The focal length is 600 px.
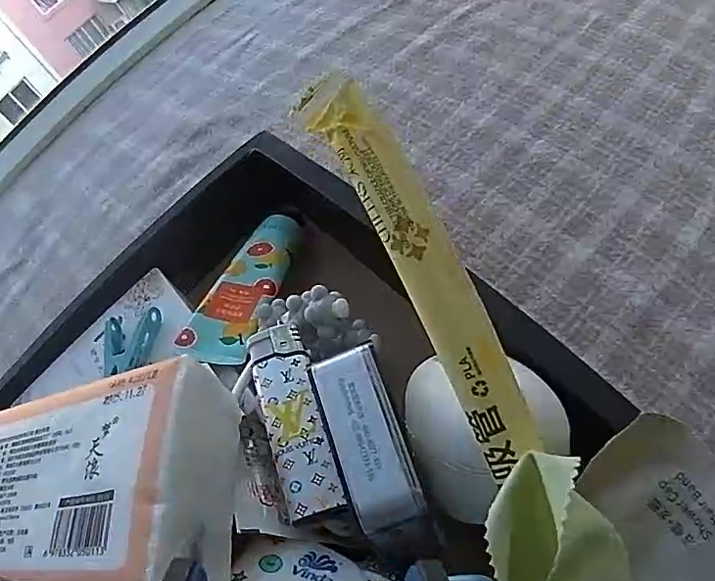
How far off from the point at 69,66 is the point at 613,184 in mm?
508

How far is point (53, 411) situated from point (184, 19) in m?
0.49

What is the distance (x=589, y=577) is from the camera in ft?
0.51

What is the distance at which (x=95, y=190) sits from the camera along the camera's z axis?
445 millimetres

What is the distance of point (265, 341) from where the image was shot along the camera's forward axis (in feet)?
0.77

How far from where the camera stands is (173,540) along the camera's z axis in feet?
0.51

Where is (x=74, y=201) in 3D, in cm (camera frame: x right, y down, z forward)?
(-22.4, -8.0, 44.8)

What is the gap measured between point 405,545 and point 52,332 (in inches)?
8.97

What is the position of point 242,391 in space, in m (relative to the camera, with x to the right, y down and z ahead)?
(-0.046, 0.040, 0.235)

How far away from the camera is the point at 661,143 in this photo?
0.31 meters

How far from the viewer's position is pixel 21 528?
0.556 ft

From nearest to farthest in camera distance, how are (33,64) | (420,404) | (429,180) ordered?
(420,404) → (429,180) → (33,64)

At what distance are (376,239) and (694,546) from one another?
0.594 ft

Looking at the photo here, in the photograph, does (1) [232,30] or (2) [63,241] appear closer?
(2) [63,241]

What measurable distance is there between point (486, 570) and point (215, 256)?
0.738 ft

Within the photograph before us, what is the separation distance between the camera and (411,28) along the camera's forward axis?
429mm

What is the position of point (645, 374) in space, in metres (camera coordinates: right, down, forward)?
(0.127, 0.031, 0.241)

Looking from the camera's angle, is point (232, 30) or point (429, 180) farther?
point (232, 30)

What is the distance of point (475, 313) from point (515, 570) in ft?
0.25

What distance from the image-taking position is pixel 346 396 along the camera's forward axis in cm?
19.9

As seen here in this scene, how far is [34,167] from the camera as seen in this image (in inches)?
19.95

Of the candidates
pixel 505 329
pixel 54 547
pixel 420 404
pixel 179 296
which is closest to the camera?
pixel 54 547
